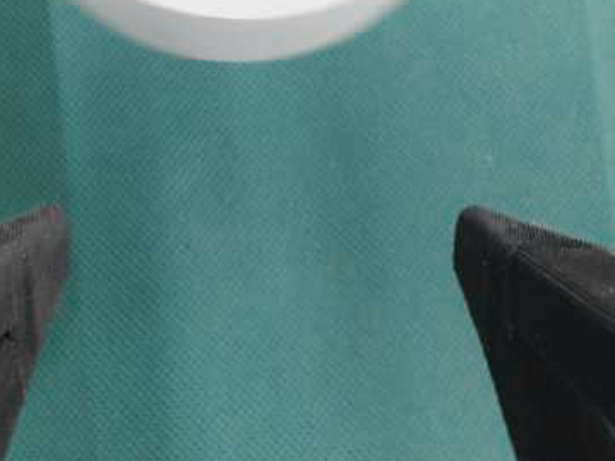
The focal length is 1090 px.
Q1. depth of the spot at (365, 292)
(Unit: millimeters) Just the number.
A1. 235

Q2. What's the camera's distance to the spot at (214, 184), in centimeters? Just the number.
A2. 23.7

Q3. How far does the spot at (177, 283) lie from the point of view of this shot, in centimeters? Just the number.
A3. 23.4

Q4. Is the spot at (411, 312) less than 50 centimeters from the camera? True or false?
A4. true

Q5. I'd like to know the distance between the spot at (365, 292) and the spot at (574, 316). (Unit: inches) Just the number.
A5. 4.7

